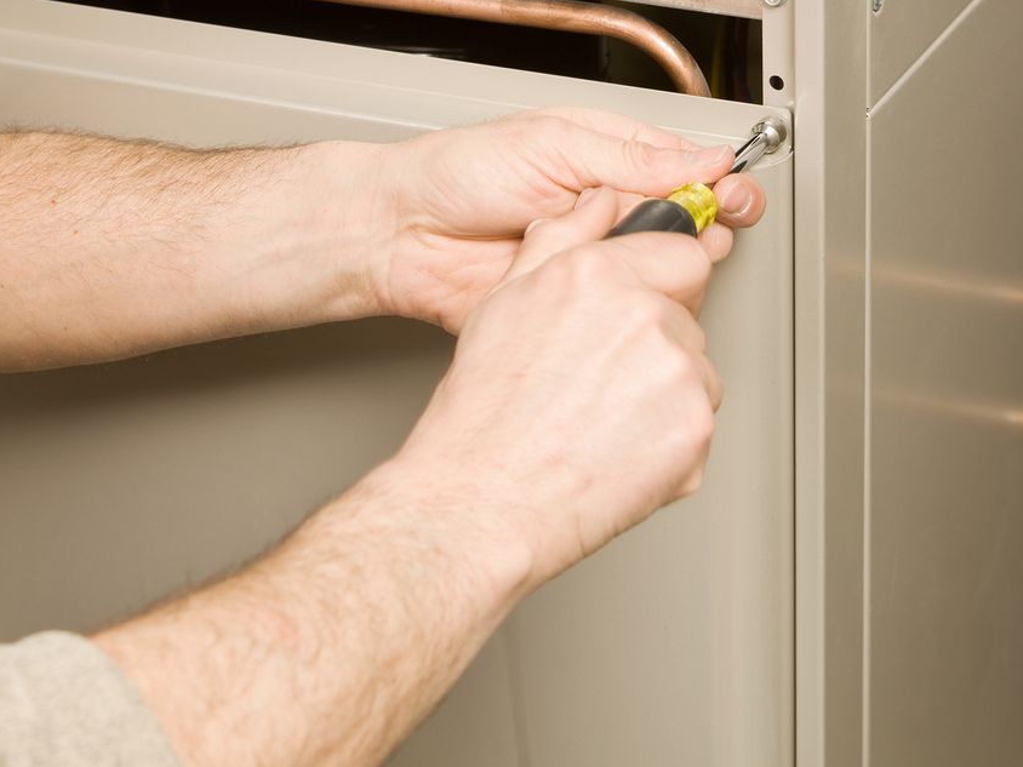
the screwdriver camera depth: 0.922 m.
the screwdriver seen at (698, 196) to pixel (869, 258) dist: 0.102 m.
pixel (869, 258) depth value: 0.999 m.
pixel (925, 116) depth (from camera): 1.027 m.
